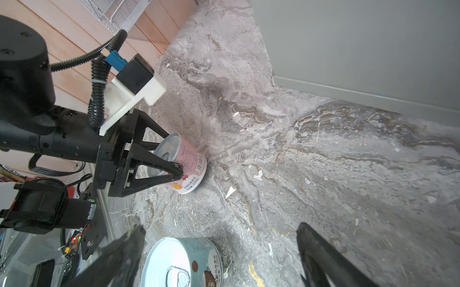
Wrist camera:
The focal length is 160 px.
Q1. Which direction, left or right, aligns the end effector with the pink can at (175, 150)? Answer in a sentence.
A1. With respect to the fingers, the pink can at (175, 150) is located on the left.

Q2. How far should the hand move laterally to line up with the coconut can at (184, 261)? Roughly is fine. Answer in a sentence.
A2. For the fingers to line up with the coconut can at (184, 261), the hand should shift 3 cm to the left.

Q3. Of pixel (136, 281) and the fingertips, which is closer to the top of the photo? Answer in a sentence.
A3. The fingertips are closer to the top edge than pixel (136, 281).

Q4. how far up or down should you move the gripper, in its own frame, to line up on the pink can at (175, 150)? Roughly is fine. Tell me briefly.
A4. You'd move 3 cm down.

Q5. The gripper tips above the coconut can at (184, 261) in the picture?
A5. Yes.

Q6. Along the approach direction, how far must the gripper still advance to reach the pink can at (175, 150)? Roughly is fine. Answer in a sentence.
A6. The fingertips would come level with the pink can at (175, 150) after a forward move of 15 cm.

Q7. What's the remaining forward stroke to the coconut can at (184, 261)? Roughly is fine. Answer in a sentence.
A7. The axial distance from the jaws to the coconut can at (184, 261) is 4 cm.

